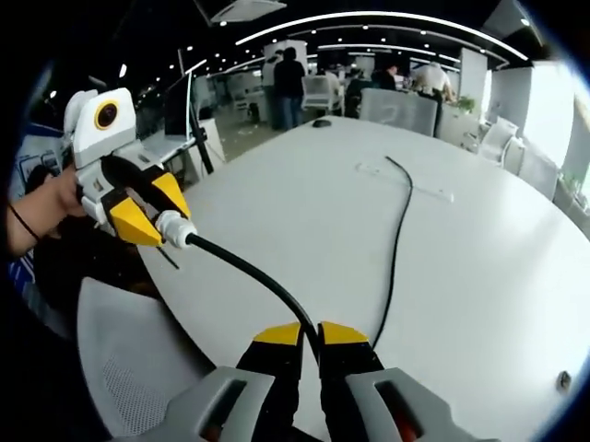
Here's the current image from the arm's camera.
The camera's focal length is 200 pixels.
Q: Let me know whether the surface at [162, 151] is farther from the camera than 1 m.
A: No.
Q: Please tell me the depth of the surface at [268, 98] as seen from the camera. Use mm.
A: 2987 mm.
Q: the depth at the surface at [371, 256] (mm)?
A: 328 mm.
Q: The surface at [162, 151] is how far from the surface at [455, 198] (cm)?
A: 93.7 cm.
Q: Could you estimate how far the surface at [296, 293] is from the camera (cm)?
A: 29.3 cm.
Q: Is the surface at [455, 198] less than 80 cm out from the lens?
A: Yes.
